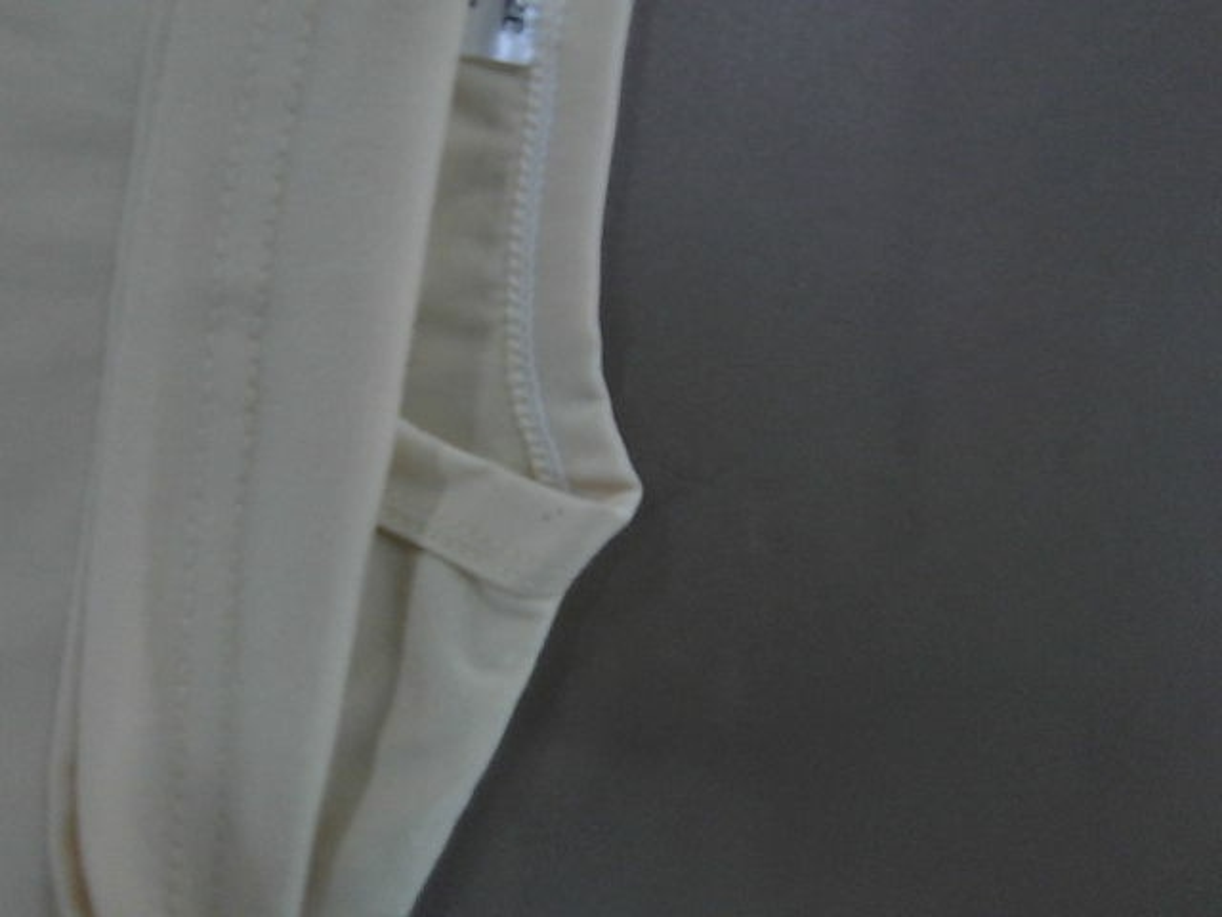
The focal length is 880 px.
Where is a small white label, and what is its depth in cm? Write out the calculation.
Position in the image: (506, 29)
Endpoints: (466, 32), (535, 32)
Size in the image = 535 - 466 = 69 px
Real size ≈ 1.1 cm
Distance = focal length × real size / size in the image = 880 × 1.1 / 69 = 14.0 cm
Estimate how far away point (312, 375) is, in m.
0.137
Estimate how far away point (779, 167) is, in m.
0.159
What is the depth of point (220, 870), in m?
0.139
